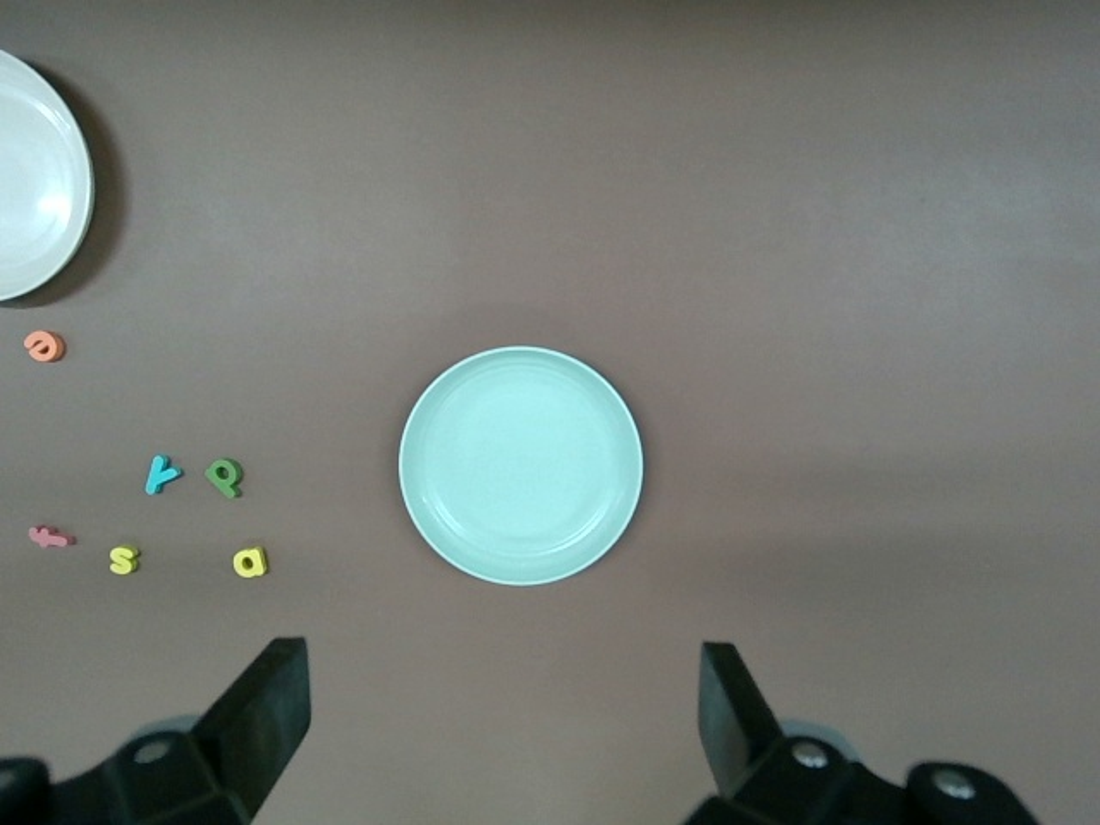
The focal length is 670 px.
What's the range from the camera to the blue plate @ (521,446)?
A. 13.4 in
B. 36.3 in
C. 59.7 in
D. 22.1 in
D
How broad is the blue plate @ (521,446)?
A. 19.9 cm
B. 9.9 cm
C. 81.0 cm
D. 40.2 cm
A
